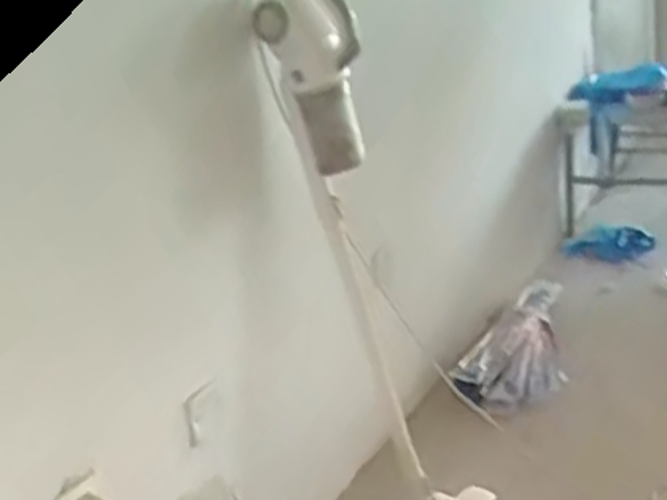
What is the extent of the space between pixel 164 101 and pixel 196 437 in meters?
0.62

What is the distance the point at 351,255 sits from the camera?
1596 millimetres

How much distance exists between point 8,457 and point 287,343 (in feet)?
1.72

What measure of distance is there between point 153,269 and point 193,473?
33.3 cm

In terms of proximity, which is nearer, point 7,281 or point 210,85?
point 7,281

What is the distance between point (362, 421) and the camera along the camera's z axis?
1.74m

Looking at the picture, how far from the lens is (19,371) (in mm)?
1339

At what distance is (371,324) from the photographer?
163.9cm

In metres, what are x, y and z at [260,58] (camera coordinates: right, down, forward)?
(-0.123, -0.322, 1.587)

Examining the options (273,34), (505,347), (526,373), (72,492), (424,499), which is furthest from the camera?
(505,347)

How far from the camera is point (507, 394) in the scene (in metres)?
2.11

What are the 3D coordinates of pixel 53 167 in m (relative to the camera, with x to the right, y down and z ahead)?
(-0.400, -0.117, 1.358)

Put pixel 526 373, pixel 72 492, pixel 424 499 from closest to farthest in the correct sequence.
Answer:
pixel 72 492
pixel 424 499
pixel 526 373

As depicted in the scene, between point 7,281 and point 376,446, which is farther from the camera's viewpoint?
point 376,446

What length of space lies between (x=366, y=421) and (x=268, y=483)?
0.765 feet

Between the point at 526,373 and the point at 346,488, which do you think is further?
the point at 526,373

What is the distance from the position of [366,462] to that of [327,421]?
11.2 centimetres

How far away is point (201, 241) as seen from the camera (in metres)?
1.63

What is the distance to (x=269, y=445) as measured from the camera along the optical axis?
69.93 inches

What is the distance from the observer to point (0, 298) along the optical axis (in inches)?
52.45

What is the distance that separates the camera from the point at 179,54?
5.531 ft

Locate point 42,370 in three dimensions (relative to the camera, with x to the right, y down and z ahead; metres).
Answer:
(-0.412, 0.170, 1.337)

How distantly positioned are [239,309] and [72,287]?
1.149 ft
